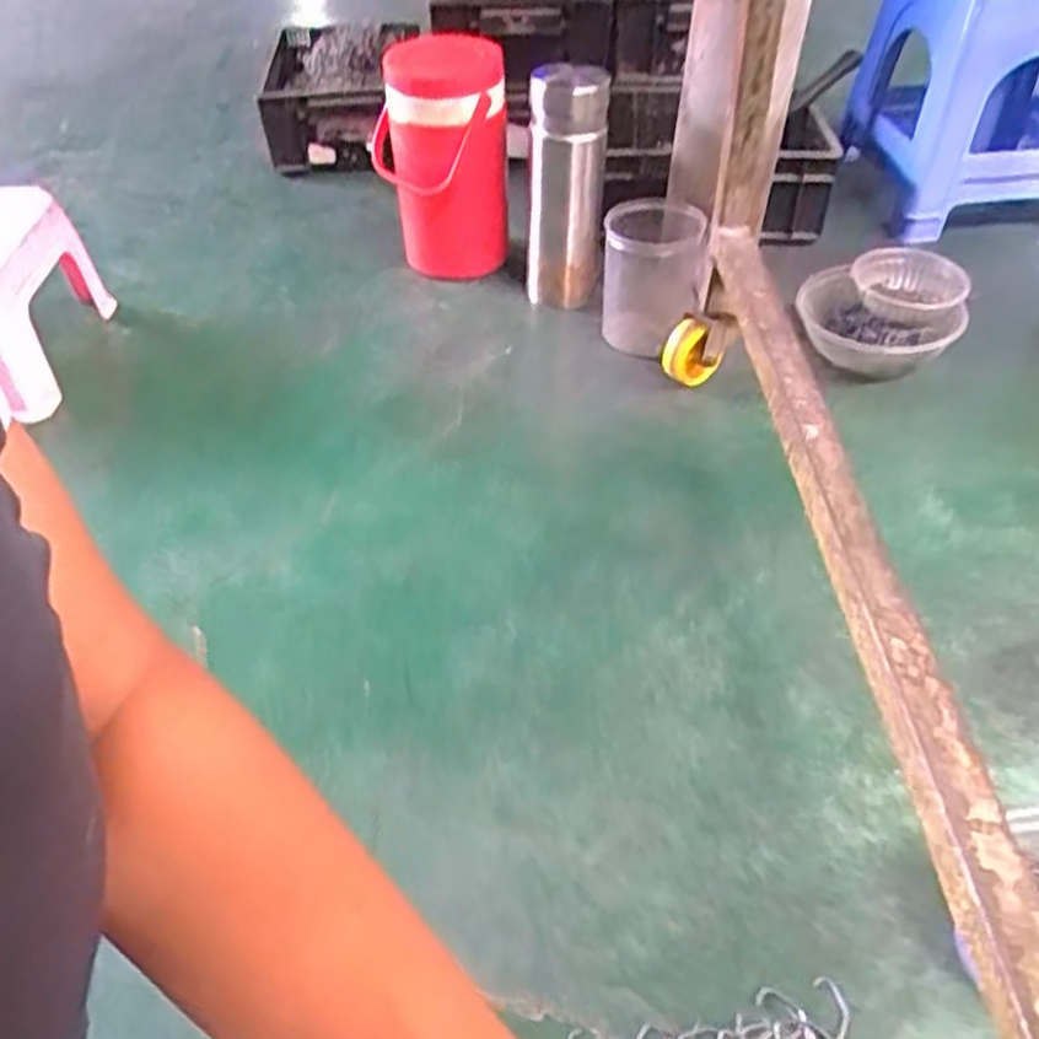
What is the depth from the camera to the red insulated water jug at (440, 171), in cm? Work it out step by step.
Opposite edges: (440, 32), (443, 280)
Actual span across the view ≈ 28.5 cm
Apparent span = √((443 − 440)² + (280 − 32)²) = 248 px
Focal length ≈ 960 px
Distance = focal length × actual span / apparent span = 960 × 28.5 / 248 = 110.3 cm
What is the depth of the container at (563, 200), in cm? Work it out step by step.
Opposite edges: (571, 63), (566, 309)
Actual span across the view ≈ 26.7 cm
Apparent span = √((571 − 566)² + (309 − 63)²) = 246 px
Distance = focal length × actual span / apparent span = 960 × 26.7 / 246 = 104.2 cm
